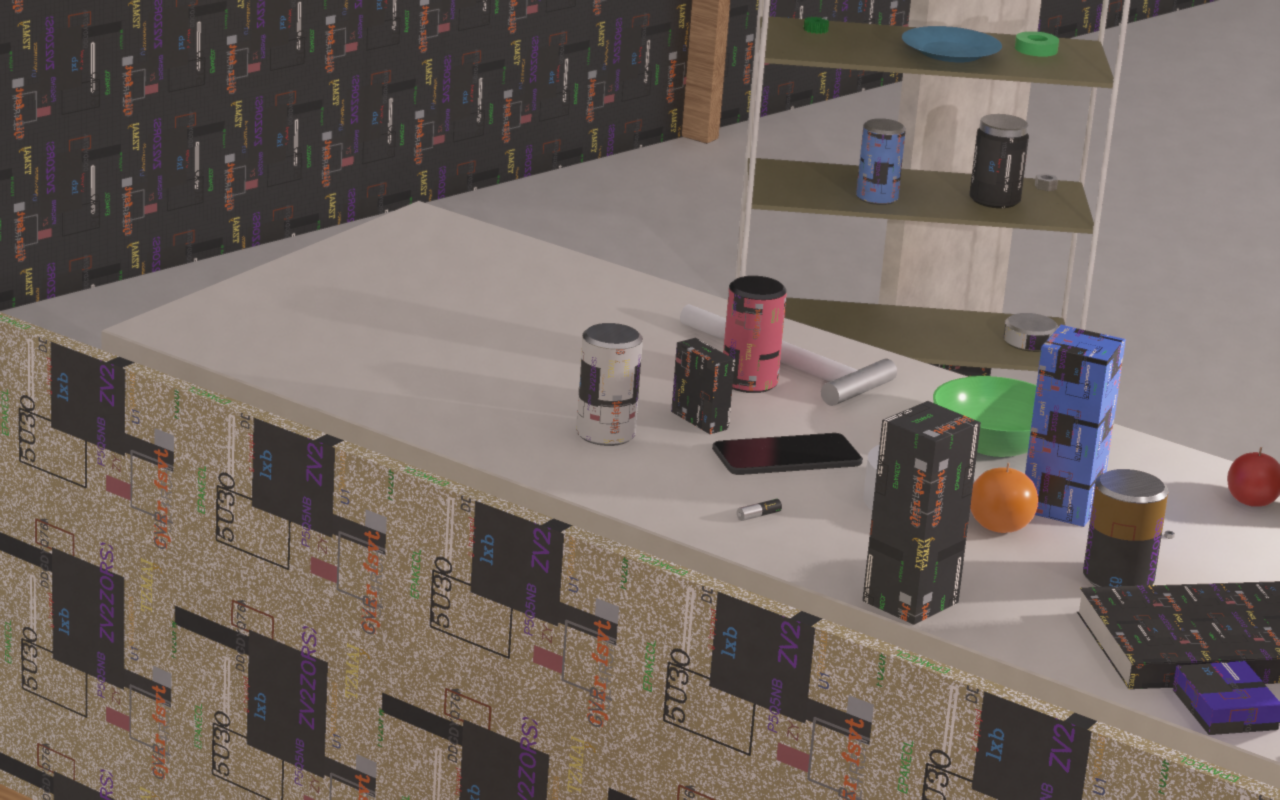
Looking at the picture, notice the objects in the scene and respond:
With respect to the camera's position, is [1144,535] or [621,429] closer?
[1144,535]

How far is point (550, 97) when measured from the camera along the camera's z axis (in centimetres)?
632.7

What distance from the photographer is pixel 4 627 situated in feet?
11.725

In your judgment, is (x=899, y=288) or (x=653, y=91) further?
(x=653, y=91)

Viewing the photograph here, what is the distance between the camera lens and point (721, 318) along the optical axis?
378.3cm

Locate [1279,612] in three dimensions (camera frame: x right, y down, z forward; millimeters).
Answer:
(638, 212, 3177)

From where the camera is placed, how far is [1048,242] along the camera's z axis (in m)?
6.223

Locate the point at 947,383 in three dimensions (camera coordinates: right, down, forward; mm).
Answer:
(346, -19, 3589)

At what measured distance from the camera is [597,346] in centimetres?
344.5

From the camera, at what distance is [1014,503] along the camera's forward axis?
3325 millimetres

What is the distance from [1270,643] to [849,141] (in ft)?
12.014

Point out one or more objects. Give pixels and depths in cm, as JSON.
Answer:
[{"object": "box", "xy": [920, 511], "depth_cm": 311.3}, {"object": "phone", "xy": [787, 453], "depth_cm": 348.9}]

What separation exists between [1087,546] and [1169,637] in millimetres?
183

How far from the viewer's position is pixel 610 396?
11.367 ft

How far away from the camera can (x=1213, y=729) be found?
2.995m

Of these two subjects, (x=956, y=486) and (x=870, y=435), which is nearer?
(x=956, y=486)

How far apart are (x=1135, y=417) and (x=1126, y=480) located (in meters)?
2.263

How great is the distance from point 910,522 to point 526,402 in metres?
0.615
